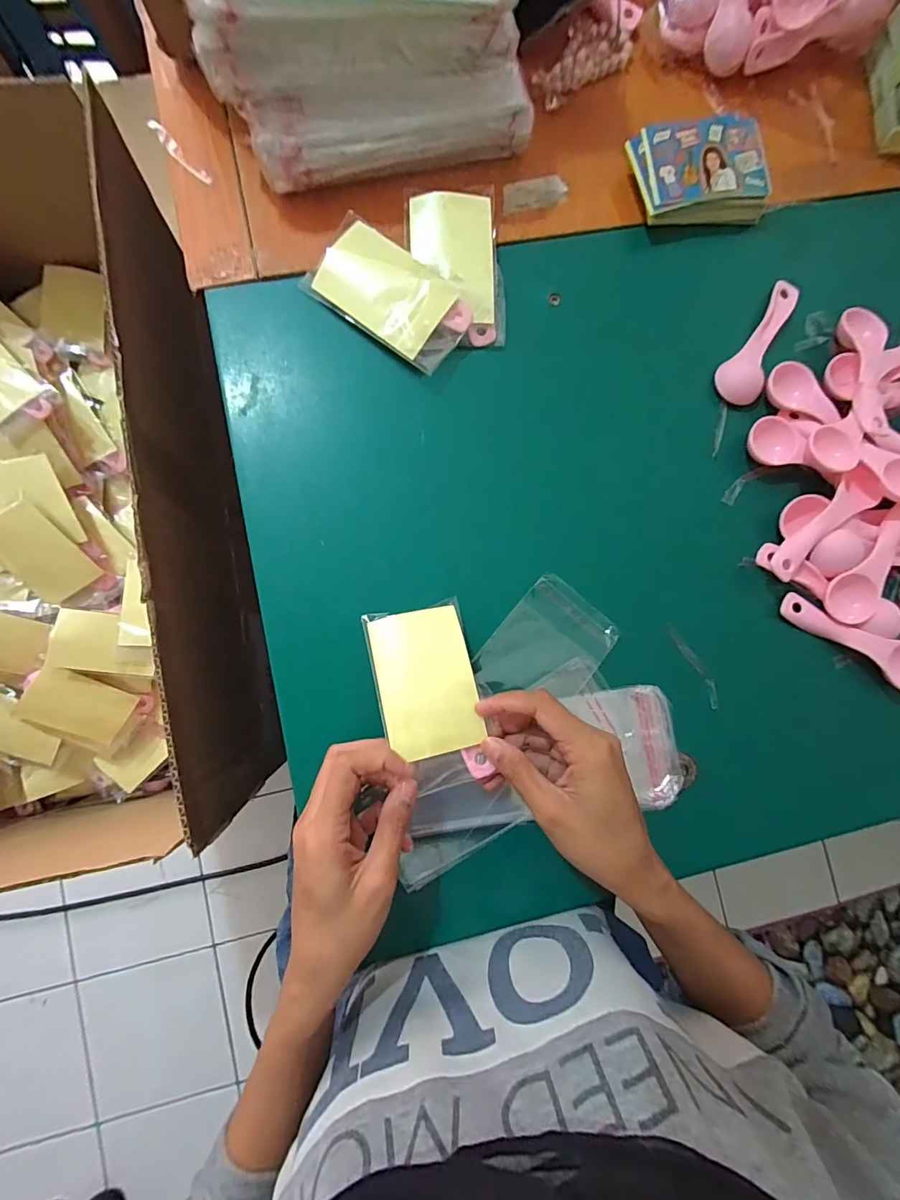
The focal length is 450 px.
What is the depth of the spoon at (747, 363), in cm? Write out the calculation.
Opposite edges: (799, 291), (724, 402)
Physical span parallel to the image plane ≈ 10.5 cm
Apparent span = √((799 - 724)² + (402 - 291)²) = 134 px
Depth = focal length × physical span / apparent span = 450 × 10.5 / 134 = 35.3 cm
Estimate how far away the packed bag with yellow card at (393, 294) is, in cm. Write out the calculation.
Opposite edges: (325, 250), (459, 344)
Physical span parallel to the image plane ≈ 11.7 cm
Apparent span = √((459 - 325)² + (344 - 250)²) = 164 px
Depth = focal length × physical span / apparent span = 450 × 11.7 / 164 = 32.1 cm
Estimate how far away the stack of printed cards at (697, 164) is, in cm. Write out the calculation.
Opposite edges: (630, 171), (768, 171)
Physical span parallel to the image plane ≈ 10.7 cm
Apparent span = 768 - 630 = 138 px
Depth = focal length × physical span / apparent span = 450 × 10.7 / 138 = 34.9 cm
